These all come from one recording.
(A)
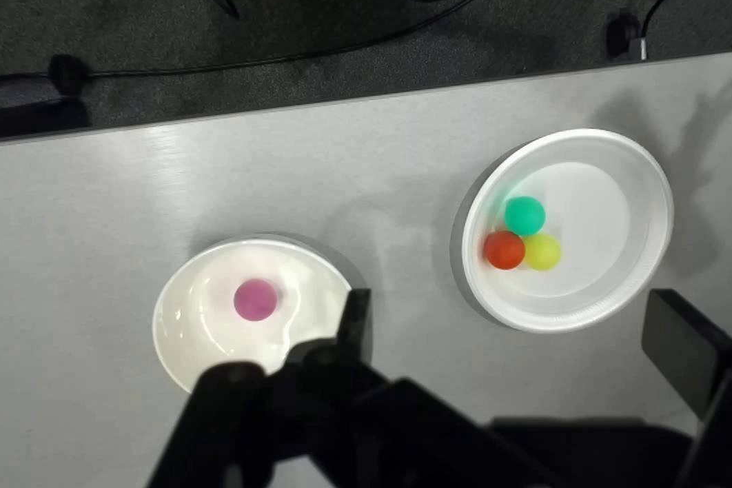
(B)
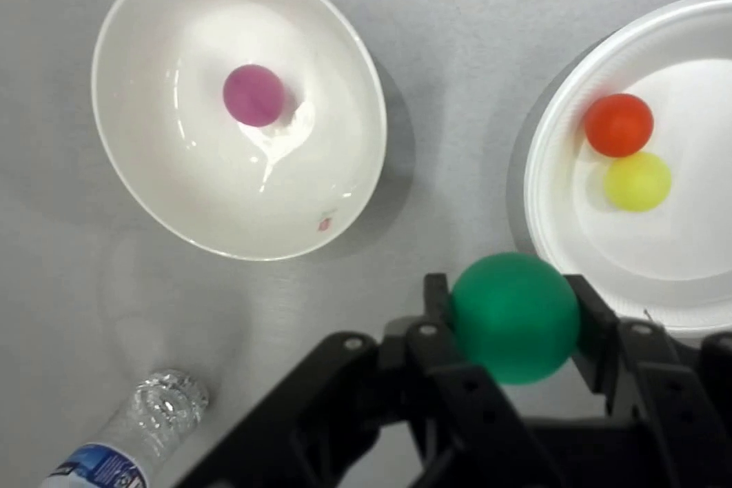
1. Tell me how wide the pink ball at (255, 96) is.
1.6 in
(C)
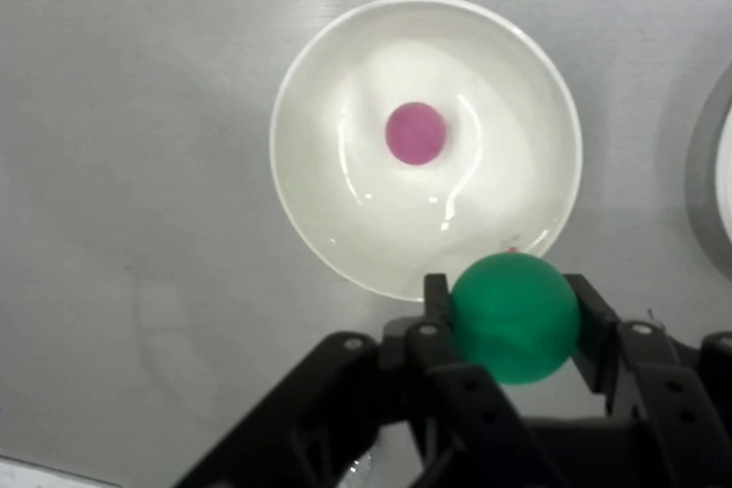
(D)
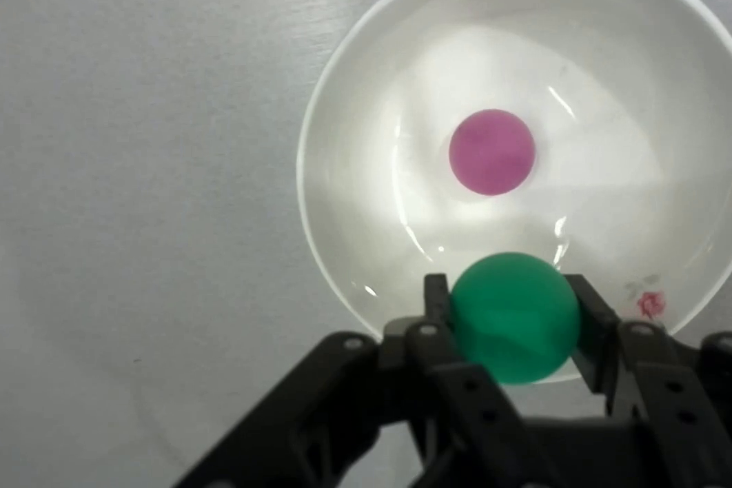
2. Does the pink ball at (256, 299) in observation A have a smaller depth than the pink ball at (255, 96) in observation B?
no
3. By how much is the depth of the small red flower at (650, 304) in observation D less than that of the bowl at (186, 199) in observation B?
4.7 in
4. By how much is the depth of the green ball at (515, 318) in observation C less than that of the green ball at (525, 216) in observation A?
13.9 in
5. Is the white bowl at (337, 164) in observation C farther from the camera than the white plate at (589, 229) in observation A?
no
